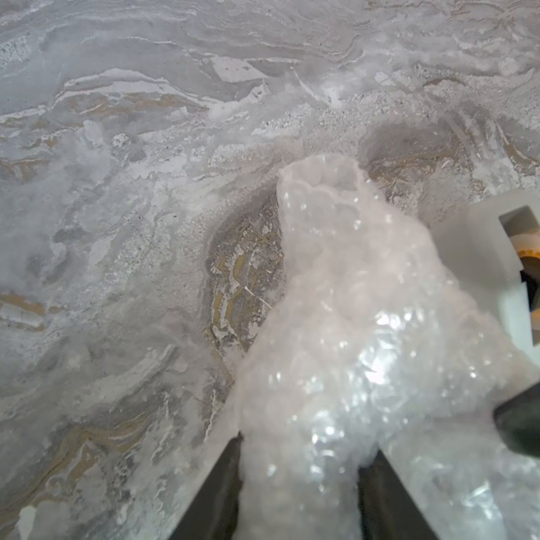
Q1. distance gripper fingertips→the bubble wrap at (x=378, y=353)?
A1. 3.7 centimetres

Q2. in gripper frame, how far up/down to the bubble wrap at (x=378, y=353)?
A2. up: 2.8 centimetres

